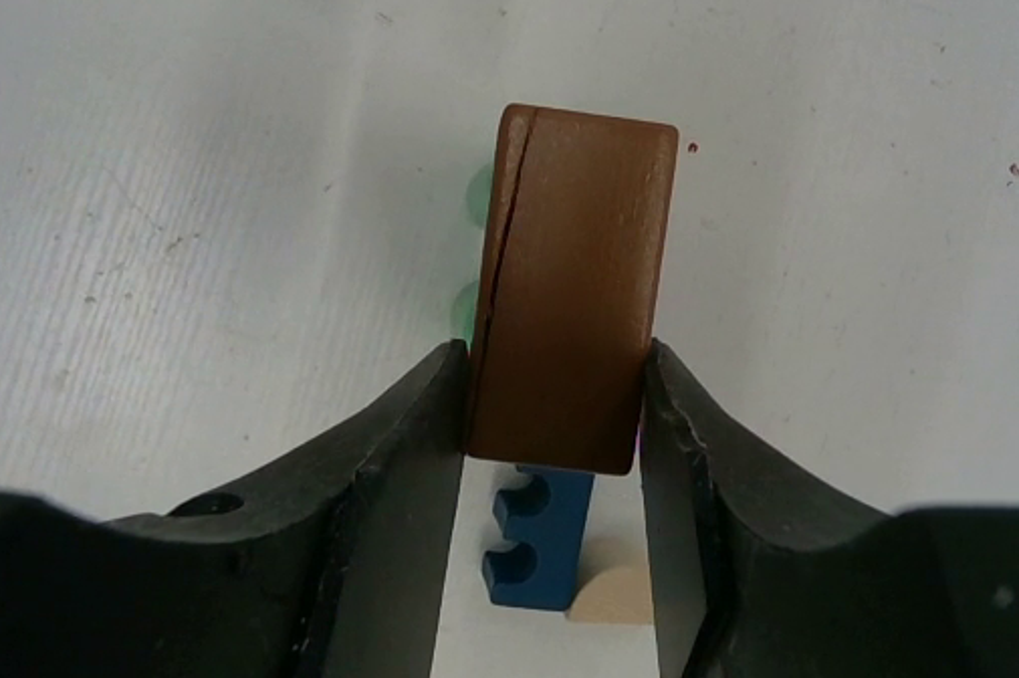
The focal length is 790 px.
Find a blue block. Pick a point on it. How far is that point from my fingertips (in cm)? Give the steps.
Where the fingertips would meet: pixel (554, 362), depth ≈ 14.9 cm
Blue block: pixel (539, 515), depth ≈ 28.7 cm
Ahead = object depth − fingertip depth = 28.7 − 14.9 = 13.8 cm
Right of the fingertips ≈ -1.1 cm
Down from the fingertips ≈ 7.1 cm
Straight-line distance = √(ahead² + right² + down²) = √(13.8² + (-1.1)² + 7.1²) = 15.6 cm
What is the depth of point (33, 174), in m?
0.270
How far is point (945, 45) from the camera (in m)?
0.358
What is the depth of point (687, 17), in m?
0.327
